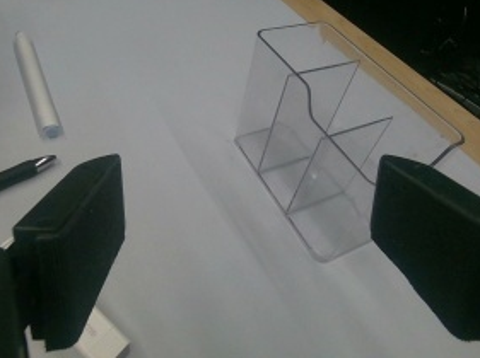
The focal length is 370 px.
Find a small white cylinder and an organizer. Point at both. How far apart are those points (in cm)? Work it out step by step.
Small white cylinder: at (33, 77), depth ≈ 32.6 cm
Organizer: at (332, 115), depth ≈ 26.8 cm
Gap across the image ≈ 24.7 cm
Depth gap = 32.6 - 26.8 = 5.8 cm
Straight-line distance = √(gap across the image² + depth gap²) = √(24.7² + 5.8²) = 25.4 cm
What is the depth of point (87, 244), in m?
0.070
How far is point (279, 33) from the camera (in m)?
0.252
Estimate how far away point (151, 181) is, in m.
0.278
